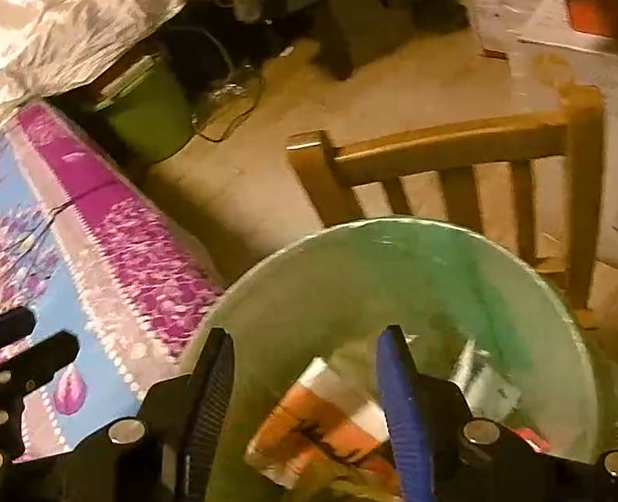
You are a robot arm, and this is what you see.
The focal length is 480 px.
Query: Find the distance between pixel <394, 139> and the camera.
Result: 0.366m
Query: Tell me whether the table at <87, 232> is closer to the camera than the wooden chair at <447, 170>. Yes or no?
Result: no
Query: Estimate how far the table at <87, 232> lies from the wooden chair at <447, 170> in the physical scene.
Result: 0.371m
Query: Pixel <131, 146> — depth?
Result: 1.461m
